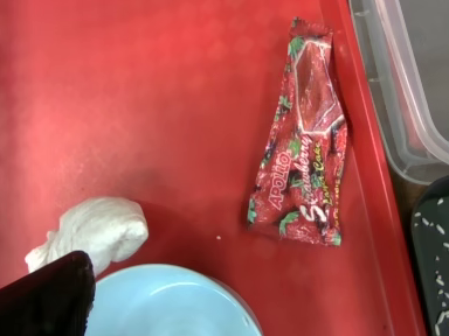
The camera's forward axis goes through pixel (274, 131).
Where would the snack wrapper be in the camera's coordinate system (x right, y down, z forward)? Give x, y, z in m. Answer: [0.011, 0.046, 0.223]
